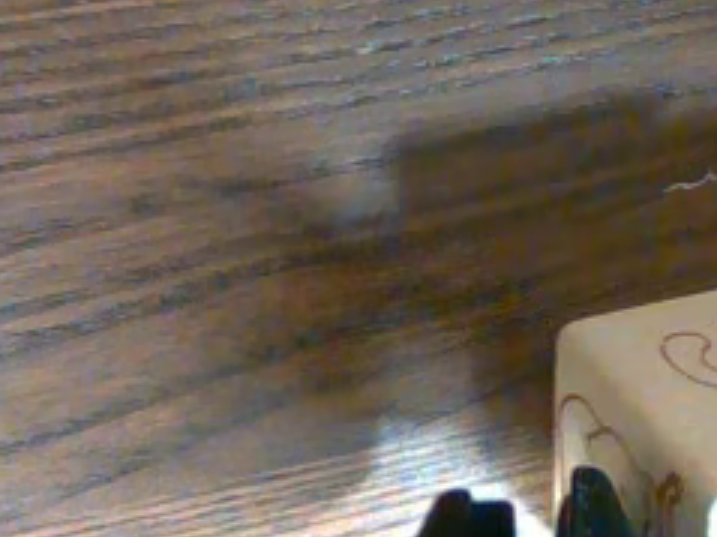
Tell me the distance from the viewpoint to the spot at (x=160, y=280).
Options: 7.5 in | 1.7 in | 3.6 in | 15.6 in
3.6 in
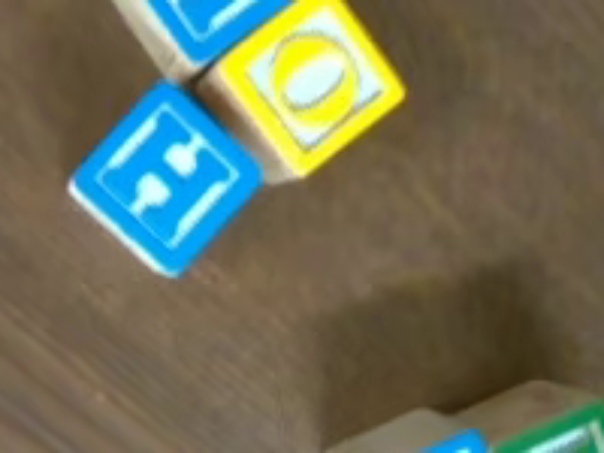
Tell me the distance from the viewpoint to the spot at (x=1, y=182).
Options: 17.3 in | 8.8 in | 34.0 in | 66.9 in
8.8 in
